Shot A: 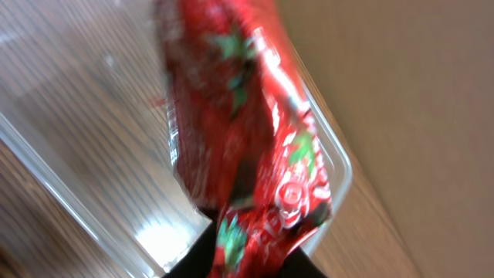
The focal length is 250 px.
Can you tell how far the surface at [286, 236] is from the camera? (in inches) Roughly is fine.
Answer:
3
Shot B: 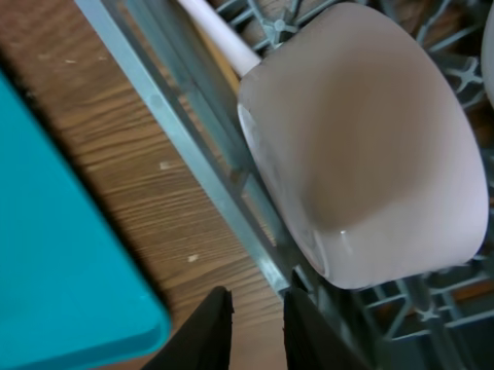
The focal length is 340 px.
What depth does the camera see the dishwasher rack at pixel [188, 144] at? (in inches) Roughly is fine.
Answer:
6
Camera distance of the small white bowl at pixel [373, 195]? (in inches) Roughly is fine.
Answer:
4
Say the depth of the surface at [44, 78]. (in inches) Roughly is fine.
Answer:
10
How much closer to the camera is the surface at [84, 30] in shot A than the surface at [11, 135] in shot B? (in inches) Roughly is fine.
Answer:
2
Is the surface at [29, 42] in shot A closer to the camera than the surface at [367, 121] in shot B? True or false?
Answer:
false
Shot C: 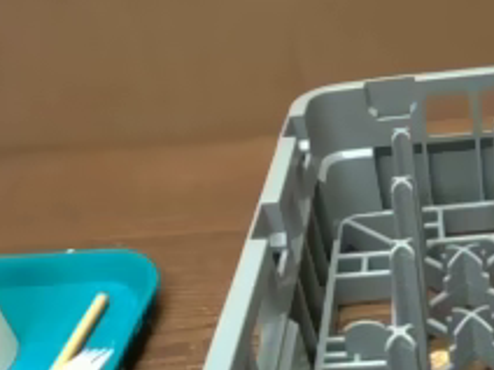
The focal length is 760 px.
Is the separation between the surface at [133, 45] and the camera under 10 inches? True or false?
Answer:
false
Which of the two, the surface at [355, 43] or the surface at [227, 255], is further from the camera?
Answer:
surface at [355, 43]
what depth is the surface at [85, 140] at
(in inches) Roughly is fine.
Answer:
28
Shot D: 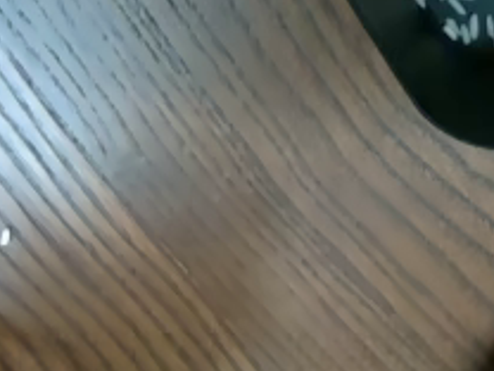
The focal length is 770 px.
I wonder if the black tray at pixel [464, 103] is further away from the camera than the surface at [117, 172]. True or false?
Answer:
false
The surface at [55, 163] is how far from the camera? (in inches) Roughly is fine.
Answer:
9
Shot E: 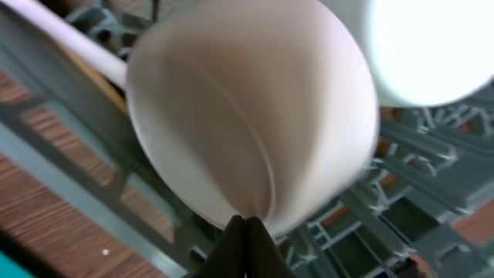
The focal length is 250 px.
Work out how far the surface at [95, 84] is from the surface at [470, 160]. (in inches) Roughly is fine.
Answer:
14
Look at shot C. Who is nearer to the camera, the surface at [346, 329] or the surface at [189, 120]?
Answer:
surface at [346, 329]
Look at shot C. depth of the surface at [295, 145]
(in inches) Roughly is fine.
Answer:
14
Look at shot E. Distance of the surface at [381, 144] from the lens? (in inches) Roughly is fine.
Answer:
10
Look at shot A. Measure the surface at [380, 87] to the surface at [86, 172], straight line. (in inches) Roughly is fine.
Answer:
13
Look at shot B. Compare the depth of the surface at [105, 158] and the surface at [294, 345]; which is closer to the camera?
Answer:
surface at [294, 345]
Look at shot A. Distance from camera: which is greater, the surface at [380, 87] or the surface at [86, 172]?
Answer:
surface at [380, 87]
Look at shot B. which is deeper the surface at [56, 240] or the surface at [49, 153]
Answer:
surface at [56, 240]
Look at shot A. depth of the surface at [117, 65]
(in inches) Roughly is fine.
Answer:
9
